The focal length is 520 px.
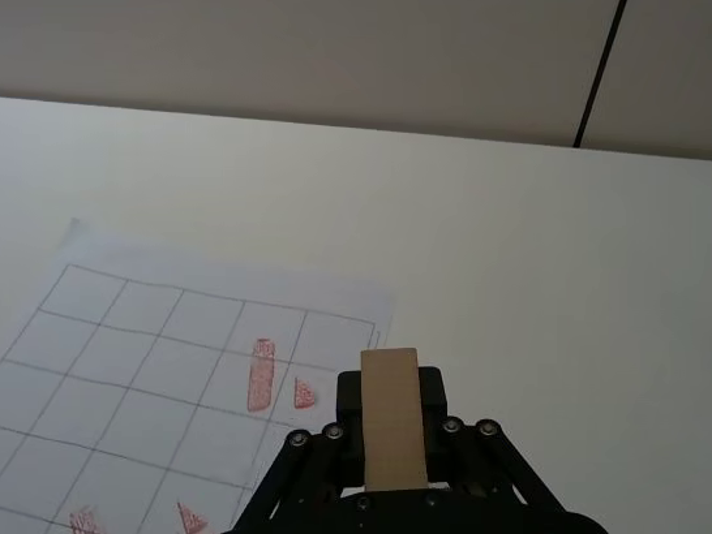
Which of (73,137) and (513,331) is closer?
(513,331)

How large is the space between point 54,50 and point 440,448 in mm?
426

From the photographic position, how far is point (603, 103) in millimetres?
336

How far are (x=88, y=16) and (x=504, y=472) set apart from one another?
40.7cm

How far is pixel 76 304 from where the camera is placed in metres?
0.319

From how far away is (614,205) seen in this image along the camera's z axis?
1.079 feet

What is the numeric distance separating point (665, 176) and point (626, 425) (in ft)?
0.594

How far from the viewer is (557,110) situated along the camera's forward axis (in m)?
0.347

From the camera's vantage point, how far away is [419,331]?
292mm

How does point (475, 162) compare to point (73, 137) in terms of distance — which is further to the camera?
point (73, 137)

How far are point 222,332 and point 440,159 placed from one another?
18.9cm

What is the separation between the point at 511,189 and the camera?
343 millimetres

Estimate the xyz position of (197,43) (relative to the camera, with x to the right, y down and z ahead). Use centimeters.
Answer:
(-11.5, -16.2, 37.0)

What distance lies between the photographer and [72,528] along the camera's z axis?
24.7 cm

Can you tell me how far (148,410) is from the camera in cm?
27.7

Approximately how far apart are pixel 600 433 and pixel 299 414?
15.3cm

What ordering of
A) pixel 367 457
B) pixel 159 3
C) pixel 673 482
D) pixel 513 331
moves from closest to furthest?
1. pixel 367 457
2. pixel 673 482
3. pixel 513 331
4. pixel 159 3

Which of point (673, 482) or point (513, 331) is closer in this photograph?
point (673, 482)

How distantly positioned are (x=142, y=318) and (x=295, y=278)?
0.305 feet

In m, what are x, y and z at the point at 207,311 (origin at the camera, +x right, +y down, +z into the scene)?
(-0.088, 0.027, 0.309)

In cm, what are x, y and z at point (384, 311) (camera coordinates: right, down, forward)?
(1.7, 2.6, 30.1)

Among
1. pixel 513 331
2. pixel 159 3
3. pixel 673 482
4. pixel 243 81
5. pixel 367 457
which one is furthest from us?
pixel 243 81

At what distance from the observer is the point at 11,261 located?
13.37 inches
